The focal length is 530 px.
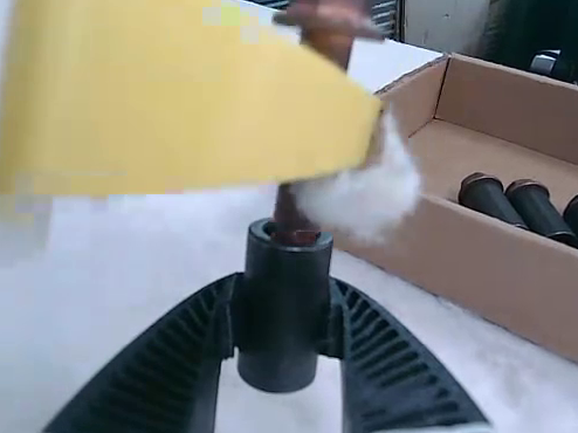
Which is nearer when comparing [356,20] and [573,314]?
[356,20]

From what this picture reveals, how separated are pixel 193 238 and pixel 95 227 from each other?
44 mm

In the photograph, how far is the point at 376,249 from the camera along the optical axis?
20.5 cm

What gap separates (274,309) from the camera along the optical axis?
0.362 ft

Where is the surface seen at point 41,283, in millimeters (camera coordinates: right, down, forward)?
(-94, 26, 206)

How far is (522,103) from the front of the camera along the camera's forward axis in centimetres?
28.9

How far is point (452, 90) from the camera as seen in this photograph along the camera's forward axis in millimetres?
310

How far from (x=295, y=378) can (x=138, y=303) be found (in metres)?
0.097

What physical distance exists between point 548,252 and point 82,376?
150 millimetres

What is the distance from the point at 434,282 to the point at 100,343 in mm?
120

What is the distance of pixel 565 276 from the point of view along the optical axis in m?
0.159

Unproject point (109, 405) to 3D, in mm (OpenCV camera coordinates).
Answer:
(-28, 29, 84)

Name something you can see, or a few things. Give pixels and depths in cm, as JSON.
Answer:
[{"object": "black cylindrical sleeve", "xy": [282, 272], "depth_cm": 10.9}]

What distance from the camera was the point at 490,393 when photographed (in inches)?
6.51

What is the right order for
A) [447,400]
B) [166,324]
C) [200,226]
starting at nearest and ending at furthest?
[447,400] < [166,324] < [200,226]

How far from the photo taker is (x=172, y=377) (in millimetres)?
91

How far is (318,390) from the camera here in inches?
6.55

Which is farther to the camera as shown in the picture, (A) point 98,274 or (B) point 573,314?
(A) point 98,274
